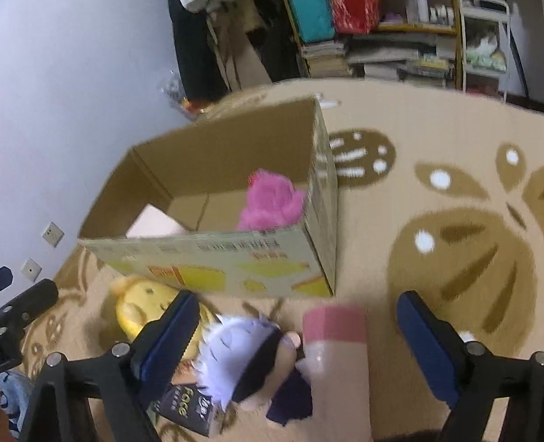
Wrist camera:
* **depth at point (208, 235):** 15.7cm.
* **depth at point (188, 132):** 27.0cm.
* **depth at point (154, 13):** 90.1cm.
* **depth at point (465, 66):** 65.7cm.
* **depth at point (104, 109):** 94.5cm.
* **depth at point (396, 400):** 14.7cm.
